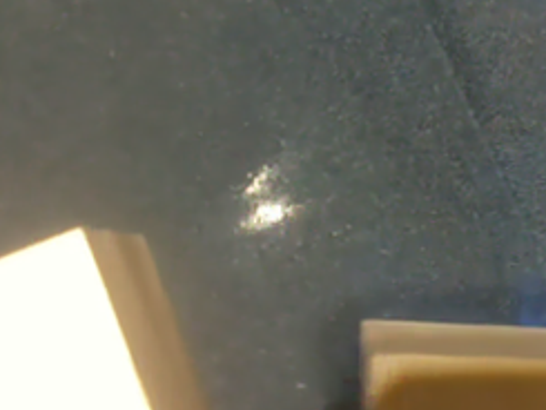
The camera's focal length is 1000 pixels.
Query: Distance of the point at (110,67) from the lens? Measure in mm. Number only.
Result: 257
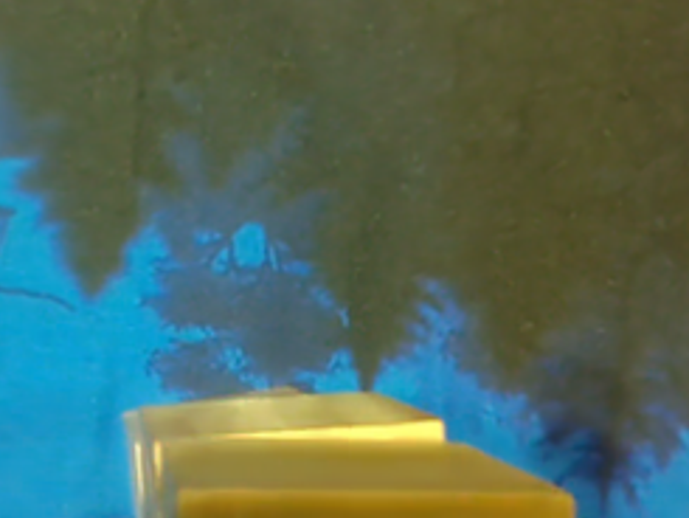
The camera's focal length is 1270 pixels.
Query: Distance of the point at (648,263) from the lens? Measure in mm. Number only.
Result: 461
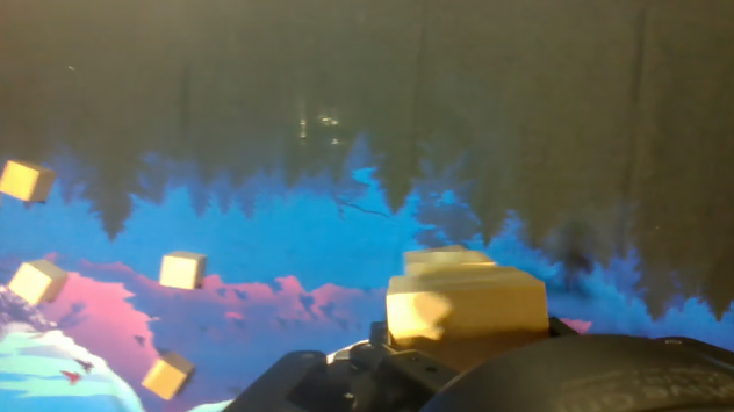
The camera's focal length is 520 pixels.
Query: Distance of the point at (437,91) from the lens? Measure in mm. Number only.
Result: 522
